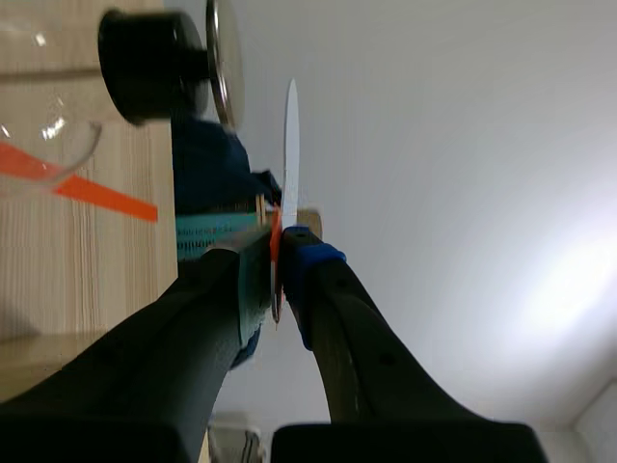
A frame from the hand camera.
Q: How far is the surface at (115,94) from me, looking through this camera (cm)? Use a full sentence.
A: The distance from the camera to the surface at (115,94) comes out to 12.1 cm.
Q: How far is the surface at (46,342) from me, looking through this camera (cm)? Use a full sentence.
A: The distance from the camera to the surface at (46,342) comes out to 20.7 cm.
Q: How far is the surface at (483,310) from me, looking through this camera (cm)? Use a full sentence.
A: The distance from the camera to the surface at (483,310) comes out to 151.5 cm.
